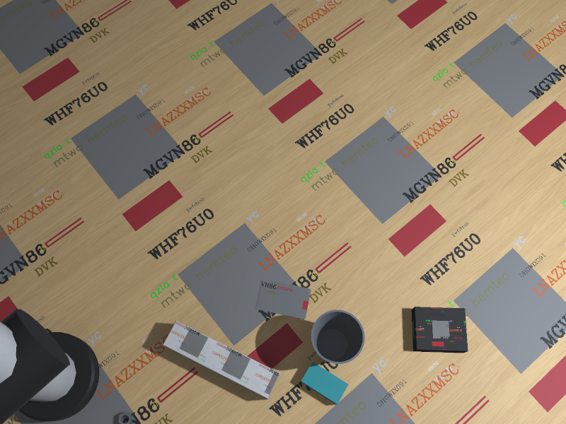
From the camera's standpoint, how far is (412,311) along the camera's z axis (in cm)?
103.2

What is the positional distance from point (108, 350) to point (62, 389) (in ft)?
0.341

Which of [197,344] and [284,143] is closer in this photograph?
[197,344]

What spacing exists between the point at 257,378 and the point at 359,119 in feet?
1.702

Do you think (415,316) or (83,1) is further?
(83,1)

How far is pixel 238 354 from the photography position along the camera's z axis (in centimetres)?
97.2

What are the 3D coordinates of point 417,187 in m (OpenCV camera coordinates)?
(0.248, -0.045, 1.113)

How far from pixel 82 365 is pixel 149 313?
134 mm

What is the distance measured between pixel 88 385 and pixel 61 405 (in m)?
0.050

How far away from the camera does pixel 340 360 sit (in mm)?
944

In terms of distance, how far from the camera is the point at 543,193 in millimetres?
1112

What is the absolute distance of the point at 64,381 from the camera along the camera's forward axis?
0.914m

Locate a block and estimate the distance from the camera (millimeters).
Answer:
(324, 383), 975 millimeters

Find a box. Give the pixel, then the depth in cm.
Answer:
(439, 329), 100.0 cm

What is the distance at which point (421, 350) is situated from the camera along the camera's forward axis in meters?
1.002

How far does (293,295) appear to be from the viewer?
41.06 inches

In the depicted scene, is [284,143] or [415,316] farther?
[284,143]

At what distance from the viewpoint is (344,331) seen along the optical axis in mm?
1008

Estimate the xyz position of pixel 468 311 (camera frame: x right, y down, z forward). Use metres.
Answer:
(0.317, 0.172, 1.038)
